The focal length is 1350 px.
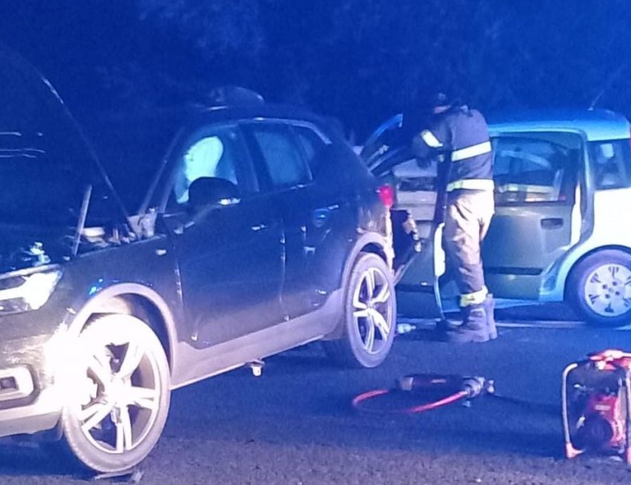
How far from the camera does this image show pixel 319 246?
8.06 m

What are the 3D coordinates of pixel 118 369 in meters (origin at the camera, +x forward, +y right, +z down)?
(6.51, -0.94, 0.61)

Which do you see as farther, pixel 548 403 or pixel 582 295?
pixel 582 295

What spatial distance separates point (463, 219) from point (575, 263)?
39.9 inches

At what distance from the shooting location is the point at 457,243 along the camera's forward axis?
30.7 ft

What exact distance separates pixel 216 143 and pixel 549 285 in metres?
3.34

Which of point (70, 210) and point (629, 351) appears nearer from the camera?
point (70, 210)

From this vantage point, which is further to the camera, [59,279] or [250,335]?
[250,335]

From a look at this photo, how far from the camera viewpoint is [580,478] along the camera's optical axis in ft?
20.3

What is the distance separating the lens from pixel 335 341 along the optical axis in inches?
335

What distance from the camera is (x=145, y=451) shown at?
21.6 feet

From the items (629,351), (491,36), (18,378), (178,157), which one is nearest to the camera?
(18,378)

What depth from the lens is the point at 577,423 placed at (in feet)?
21.3

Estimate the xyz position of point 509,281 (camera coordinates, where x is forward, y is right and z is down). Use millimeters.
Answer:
(9906, 1423, 283)

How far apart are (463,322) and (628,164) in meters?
1.71

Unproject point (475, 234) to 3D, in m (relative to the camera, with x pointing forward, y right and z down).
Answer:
(9.41, 1.11, -0.06)

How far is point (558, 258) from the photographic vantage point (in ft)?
31.9

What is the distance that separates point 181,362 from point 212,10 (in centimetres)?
724

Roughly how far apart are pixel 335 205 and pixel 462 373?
51.4 inches

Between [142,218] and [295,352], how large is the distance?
2.80 meters

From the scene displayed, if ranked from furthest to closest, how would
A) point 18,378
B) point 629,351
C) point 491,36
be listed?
point 491,36, point 629,351, point 18,378

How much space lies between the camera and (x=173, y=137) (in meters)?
7.17

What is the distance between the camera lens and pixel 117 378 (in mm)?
6455
